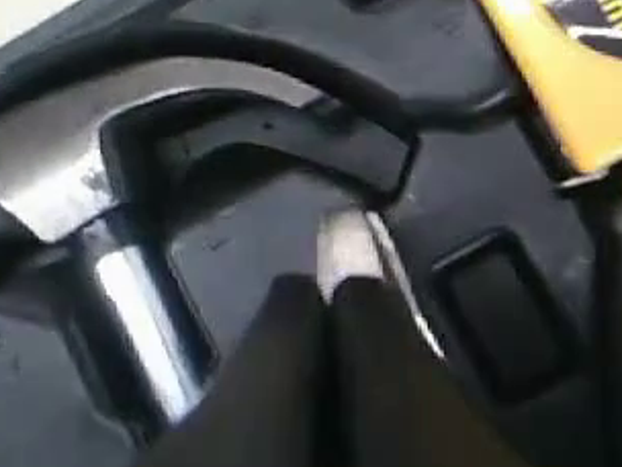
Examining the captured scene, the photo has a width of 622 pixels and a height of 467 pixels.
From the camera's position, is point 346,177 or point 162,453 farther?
point 346,177

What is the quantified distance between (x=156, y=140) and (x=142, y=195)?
0.014 meters

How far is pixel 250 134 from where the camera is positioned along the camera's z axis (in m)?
0.201

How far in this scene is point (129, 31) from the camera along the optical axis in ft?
0.612

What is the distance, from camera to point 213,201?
0.187 meters

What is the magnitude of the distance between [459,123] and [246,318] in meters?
0.052

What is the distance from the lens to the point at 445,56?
17.4cm

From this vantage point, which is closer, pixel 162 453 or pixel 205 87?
pixel 162 453

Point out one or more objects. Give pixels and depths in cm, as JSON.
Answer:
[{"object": "hammer", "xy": [68, 168], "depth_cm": 19.0}]

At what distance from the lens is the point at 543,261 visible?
0.180 metres

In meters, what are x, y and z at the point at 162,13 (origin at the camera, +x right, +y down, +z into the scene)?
(-0.028, -0.041, 0.184)

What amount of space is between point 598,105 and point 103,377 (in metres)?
0.099

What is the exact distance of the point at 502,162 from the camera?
181mm

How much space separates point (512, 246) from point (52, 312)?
84 mm

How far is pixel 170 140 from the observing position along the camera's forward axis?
203mm

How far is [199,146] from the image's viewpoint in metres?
0.202

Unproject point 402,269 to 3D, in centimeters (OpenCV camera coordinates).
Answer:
(1.6, 0.6, 18.5)
